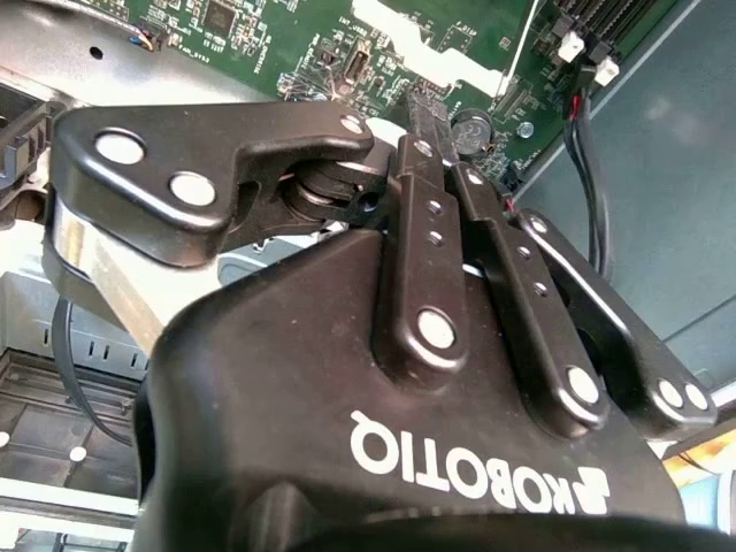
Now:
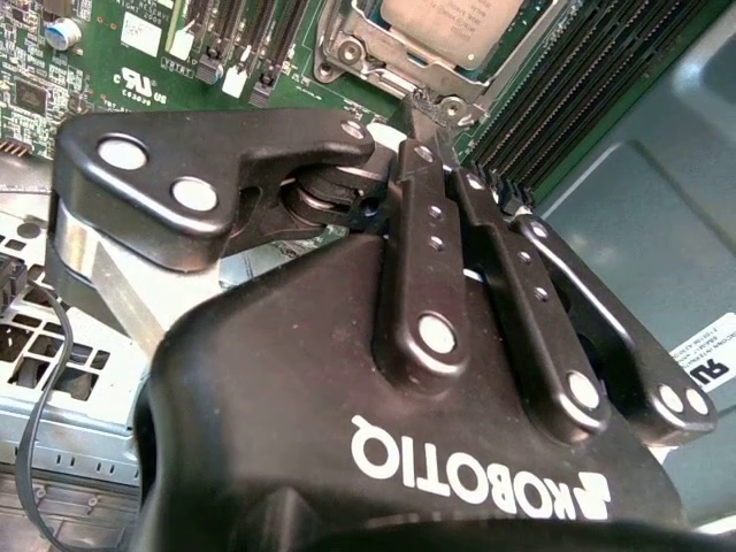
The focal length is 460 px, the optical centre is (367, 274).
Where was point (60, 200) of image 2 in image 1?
on the gripper
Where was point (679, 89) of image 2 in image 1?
out of view
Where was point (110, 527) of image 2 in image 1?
hidden
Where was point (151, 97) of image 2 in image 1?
out of view
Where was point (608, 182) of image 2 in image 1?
[714, 16]
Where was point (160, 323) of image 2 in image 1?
on the gripper
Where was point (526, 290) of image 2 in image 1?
on the gripper
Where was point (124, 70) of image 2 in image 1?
out of view
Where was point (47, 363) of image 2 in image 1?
hidden
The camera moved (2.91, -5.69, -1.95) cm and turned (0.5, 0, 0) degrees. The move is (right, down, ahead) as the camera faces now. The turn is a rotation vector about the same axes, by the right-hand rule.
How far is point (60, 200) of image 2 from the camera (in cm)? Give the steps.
In image 1: it moves with the camera, so can't triangulate
Depth by eye ≈ 7.0 cm
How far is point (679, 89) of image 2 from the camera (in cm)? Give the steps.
In image 1: out of view, so can't triangulate
Depth by eye ≈ 17.4 cm
